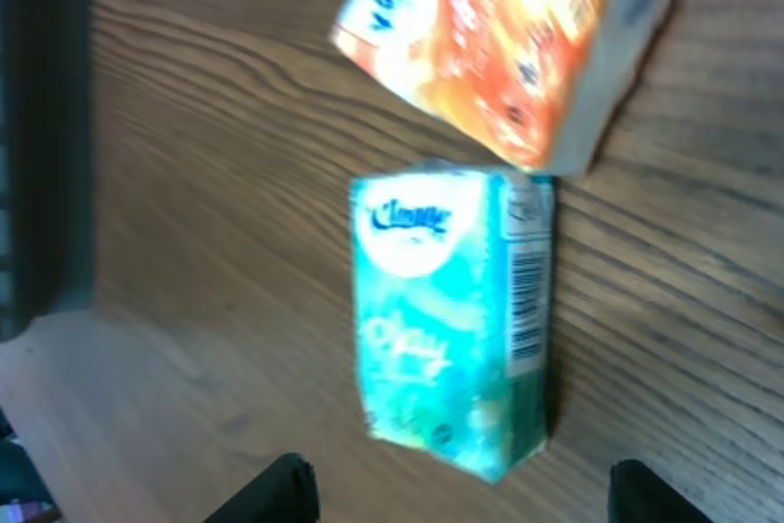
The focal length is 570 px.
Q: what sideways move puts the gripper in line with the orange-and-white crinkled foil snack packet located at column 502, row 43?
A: 0.2 in to the right
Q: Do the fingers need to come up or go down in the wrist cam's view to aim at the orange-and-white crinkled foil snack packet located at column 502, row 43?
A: Up
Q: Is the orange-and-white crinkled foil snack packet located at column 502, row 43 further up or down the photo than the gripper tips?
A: Up
